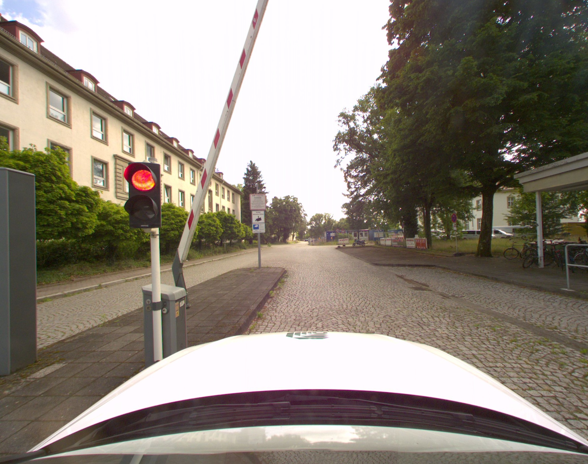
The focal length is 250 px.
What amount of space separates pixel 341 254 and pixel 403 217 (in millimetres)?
15857

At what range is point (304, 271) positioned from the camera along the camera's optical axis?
39.2 ft

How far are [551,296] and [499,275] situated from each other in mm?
2851

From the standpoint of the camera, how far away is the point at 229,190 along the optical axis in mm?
49645

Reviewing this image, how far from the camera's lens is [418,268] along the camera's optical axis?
1270 cm

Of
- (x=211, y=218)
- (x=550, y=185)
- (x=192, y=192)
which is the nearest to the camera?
(x=550, y=185)

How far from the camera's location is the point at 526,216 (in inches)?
1270

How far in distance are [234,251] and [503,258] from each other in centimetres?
2811

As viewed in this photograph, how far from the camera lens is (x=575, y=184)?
848 centimetres

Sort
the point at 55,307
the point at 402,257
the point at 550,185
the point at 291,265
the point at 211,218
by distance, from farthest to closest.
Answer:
the point at 211,218 > the point at 402,257 > the point at 291,265 > the point at 550,185 > the point at 55,307

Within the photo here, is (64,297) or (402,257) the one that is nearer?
(64,297)

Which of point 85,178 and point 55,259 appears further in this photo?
point 85,178

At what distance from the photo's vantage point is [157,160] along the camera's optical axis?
2.60 meters

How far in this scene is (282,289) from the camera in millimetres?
7725

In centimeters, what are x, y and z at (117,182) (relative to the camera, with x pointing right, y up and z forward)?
(-1418, 395, 2100)

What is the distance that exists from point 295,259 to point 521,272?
13.1 metres

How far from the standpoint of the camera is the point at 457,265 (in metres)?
11.7

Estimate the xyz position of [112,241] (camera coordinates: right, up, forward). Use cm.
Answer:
(-964, -53, 1387)

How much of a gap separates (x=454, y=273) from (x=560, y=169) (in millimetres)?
4951

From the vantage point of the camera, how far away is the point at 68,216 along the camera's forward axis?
1005cm

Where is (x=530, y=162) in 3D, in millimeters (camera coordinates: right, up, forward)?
(12496, 3625, 12883)

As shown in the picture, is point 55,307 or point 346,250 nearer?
point 55,307

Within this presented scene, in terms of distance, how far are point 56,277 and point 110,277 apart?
1.84m
